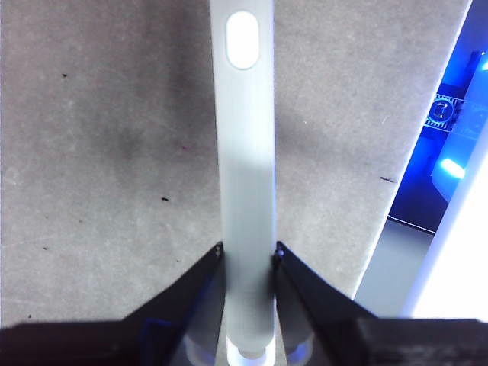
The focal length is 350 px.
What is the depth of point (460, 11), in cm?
19.6
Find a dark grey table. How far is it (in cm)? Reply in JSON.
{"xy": [91, 152], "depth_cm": 27.0}
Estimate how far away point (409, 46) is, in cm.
20.6
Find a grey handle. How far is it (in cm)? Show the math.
Position in the image: (245, 152)
Endpoints: (220, 183), (275, 182)
Size in pixels = √((275 - 220)² + (183 - 182)²) = 55 px
Real size ≈ 1.8 cm
Depth = focal length · real size / size in pixels = 350 · 1.8 / 55 = 11.5 cm
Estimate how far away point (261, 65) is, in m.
0.103
